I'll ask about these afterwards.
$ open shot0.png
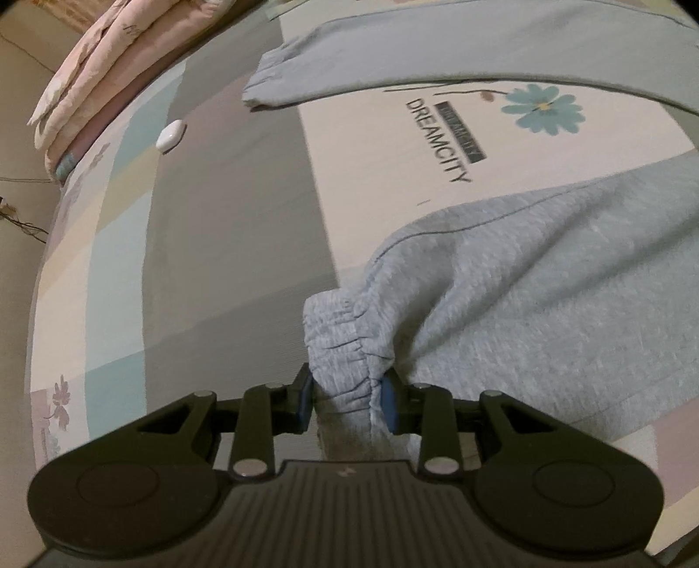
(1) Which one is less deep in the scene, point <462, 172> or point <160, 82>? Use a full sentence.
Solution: When point <462, 172> and point <160, 82> are compared by distance to the camera, the closer is point <462, 172>.
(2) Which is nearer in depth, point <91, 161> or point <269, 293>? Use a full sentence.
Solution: For point <91, 161> versus point <269, 293>, closer to the camera is point <269, 293>.
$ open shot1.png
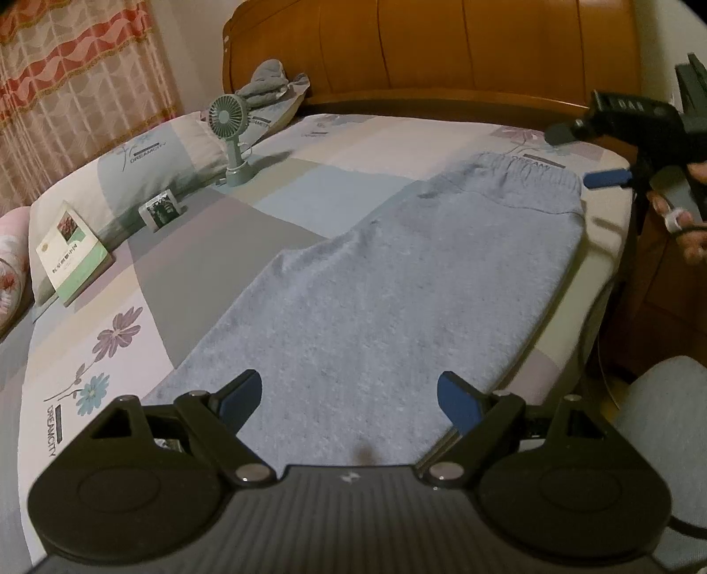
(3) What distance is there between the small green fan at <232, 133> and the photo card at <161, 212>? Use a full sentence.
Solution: In the real scene, the small green fan at <232, 133> and the photo card at <161, 212> are separated by 0.233 m, point to point.
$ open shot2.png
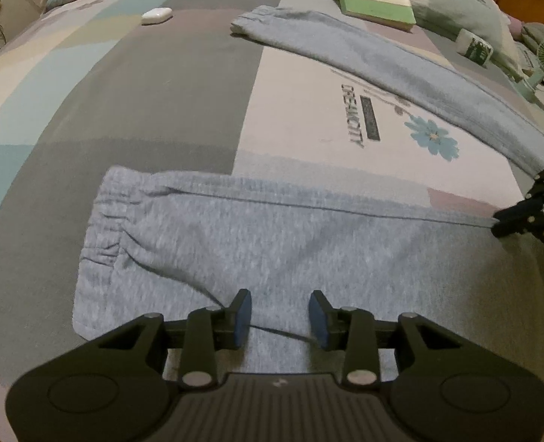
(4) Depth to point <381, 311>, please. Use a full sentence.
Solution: The image puts point <381, 311> at a depth of 0.169 m.
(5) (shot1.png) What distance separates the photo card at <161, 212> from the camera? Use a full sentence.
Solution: The distance from the camera to the photo card at <161, 212> is 0.621 m.
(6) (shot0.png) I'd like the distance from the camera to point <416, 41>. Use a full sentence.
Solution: Measured from the camera, point <416, 41> is 0.274 m away.
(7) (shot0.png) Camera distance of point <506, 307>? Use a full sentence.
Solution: Point <506, 307> sits 0.155 m from the camera.
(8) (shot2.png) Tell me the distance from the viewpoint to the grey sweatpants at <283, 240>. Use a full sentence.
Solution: Measured from the camera, the grey sweatpants at <283, 240> are 0.186 m away.
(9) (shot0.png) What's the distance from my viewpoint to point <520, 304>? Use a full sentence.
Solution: Point <520, 304> appears at a camera distance of 0.153 m.
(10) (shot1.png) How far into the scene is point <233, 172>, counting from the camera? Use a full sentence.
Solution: Seen from the camera, point <233, 172> lies at a depth of 0.666 m.
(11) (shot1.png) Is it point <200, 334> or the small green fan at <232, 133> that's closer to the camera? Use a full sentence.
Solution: Looking at point <200, 334> and the small green fan at <232, 133>, the camera sits closer to point <200, 334>.
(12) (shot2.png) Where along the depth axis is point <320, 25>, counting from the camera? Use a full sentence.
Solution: Relative to the camera, point <320, 25> sits at a depth of 0.383 m.
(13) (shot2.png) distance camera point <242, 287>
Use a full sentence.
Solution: The distance from the camera to point <242, 287> is 0.165 m.
